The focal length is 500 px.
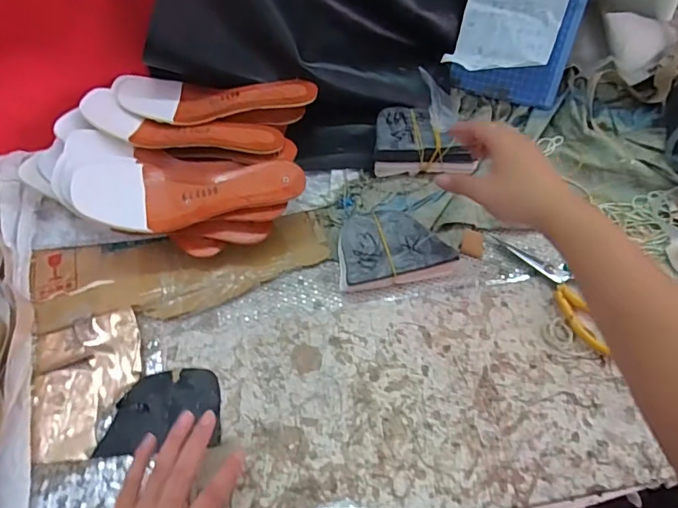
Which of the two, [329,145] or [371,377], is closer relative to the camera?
[371,377]

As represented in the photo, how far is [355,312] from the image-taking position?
538mm

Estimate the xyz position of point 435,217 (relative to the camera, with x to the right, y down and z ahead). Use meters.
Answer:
(0.116, -0.044, 0.594)

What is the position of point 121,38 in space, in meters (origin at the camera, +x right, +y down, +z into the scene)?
(-0.284, -0.281, 0.646)

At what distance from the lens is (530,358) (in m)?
0.507

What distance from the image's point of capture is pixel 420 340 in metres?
0.520

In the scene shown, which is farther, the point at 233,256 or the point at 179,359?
the point at 233,256

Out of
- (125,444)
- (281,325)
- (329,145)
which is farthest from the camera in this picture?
(329,145)

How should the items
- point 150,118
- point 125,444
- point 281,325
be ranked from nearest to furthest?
point 125,444 < point 281,325 < point 150,118

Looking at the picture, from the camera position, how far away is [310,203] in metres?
0.606

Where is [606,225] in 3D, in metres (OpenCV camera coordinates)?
(0.206, -0.022, 0.382)

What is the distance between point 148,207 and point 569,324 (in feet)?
1.529

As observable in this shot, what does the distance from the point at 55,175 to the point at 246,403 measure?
328 millimetres

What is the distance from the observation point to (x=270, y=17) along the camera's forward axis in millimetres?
583

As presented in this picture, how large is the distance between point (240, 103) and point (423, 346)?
1.182 feet

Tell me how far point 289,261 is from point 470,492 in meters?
0.300

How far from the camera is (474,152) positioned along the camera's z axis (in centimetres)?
56.1

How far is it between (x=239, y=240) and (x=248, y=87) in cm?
20.8

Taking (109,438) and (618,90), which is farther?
(618,90)

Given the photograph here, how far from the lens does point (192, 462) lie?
414 mm

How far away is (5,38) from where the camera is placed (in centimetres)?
57.5

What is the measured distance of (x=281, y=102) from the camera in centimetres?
59.4

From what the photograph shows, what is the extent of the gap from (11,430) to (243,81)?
458mm
